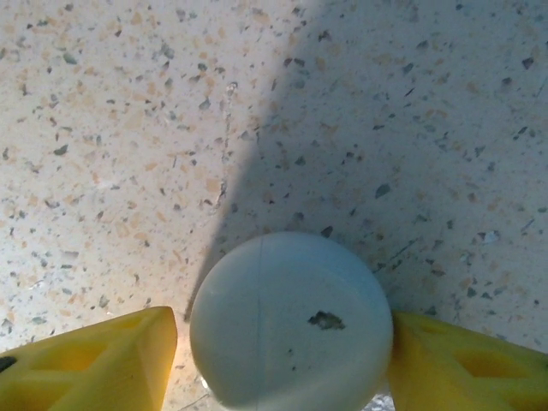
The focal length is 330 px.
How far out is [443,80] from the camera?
88 millimetres

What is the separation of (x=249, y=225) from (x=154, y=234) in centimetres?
2.8

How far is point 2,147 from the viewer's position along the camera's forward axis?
97 millimetres

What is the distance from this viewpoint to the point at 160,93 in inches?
3.64

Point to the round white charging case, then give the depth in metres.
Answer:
(291, 321), 0.073 metres

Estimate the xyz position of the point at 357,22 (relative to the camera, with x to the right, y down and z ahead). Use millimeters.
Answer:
(22, -48, 88)

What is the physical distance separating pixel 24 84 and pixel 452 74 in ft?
0.391

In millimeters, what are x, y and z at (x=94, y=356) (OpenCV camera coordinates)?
(-38, 32, 69)

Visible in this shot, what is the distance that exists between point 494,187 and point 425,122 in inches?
1.00

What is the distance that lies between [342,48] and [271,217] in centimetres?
5.0

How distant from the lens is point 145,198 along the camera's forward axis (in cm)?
9.5

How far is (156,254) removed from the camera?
96mm

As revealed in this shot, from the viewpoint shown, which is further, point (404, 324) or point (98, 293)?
point (98, 293)

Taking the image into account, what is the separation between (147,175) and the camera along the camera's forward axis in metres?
0.094

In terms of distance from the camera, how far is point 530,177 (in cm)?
8.8

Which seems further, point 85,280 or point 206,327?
point 85,280

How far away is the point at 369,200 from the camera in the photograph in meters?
0.091
